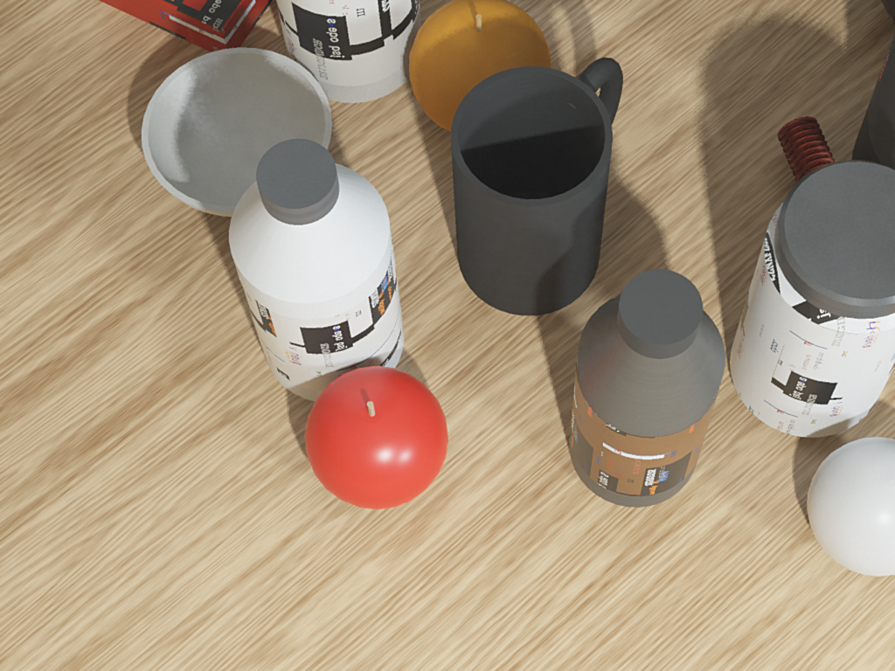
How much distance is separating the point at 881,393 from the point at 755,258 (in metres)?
0.084

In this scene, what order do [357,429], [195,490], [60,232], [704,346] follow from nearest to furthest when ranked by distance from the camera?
[704,346] → [357,429] → [195,490] → [60,232]

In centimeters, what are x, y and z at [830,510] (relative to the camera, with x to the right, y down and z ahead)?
(15.4, 7.0, 67.9)

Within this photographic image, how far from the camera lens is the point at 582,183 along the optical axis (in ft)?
2.217

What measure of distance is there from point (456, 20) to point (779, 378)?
21.9cm

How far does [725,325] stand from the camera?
76.2cm

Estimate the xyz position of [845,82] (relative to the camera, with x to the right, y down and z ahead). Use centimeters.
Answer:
(19.1, -12.1, 81.2)

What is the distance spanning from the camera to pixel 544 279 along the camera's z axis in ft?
2.407

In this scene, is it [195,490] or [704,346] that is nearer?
[704,346]

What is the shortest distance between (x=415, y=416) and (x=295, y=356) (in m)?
0.058

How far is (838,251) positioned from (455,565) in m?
0.214

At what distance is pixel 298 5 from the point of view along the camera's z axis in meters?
0.753

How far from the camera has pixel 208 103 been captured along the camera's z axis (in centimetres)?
80.7

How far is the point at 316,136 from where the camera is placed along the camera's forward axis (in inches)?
31.13

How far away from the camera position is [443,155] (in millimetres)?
803

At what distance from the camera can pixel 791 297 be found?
638mm

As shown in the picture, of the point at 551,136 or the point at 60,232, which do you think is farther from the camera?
the point at 60,232
